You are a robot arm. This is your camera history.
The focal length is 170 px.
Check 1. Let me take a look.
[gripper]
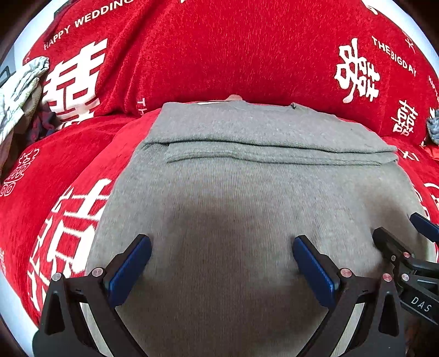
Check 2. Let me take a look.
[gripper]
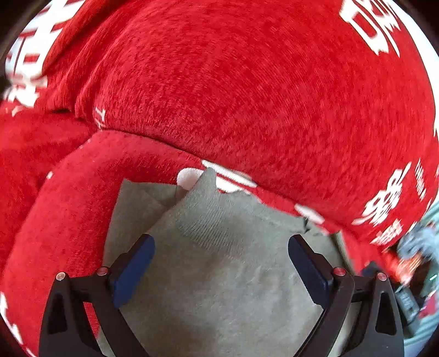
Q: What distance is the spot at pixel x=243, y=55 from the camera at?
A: 12.6cm.
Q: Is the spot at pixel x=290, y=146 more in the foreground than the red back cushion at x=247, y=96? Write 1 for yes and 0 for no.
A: 0
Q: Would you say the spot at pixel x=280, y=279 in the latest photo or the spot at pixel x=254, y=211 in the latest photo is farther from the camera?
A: The spot at pixel x=254, y=211 in the latest photo.
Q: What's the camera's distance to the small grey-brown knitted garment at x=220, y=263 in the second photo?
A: 14.6cm.
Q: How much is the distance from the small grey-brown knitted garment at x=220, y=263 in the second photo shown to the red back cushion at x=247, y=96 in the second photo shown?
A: 16.5cm.
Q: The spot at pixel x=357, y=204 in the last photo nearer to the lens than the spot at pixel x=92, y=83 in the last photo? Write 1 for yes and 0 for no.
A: 0
